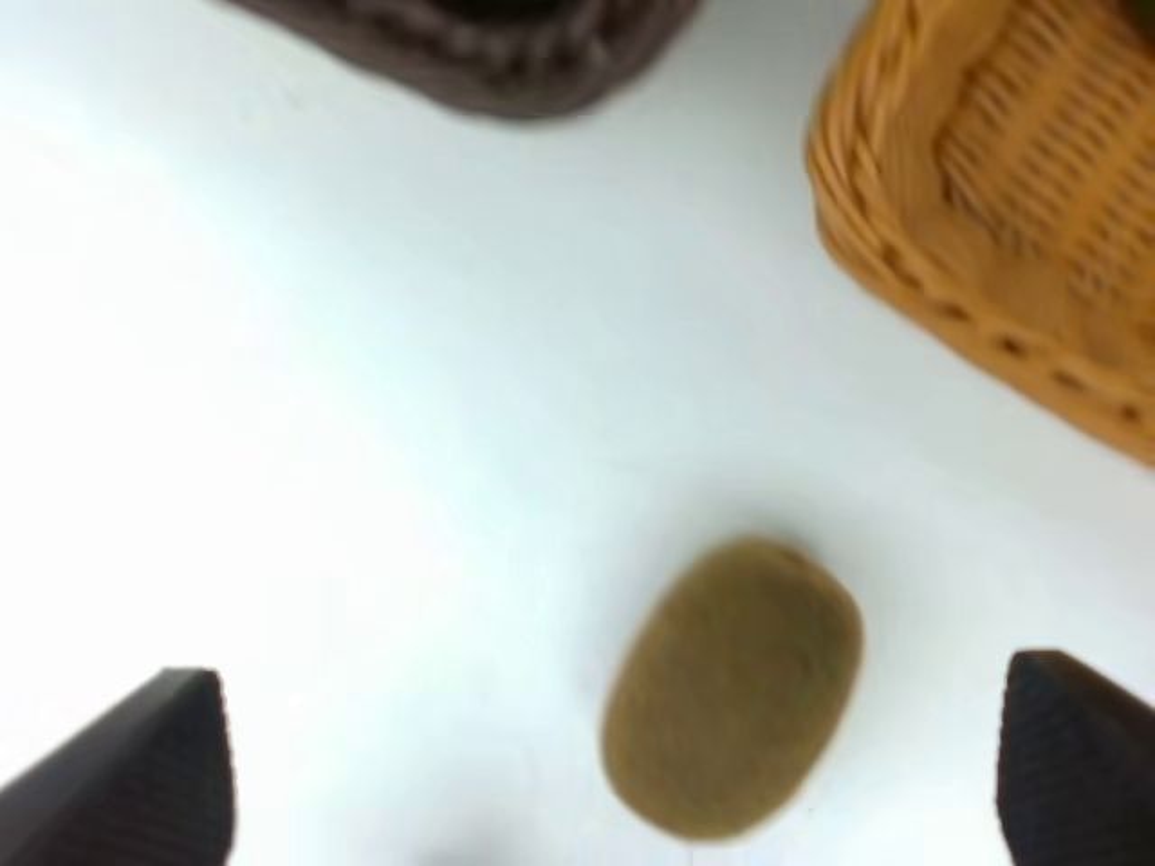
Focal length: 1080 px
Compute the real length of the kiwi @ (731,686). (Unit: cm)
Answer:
8 centimetres
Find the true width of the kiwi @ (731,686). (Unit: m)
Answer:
0.06 metres
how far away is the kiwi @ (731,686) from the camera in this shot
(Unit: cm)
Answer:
28 centimetres
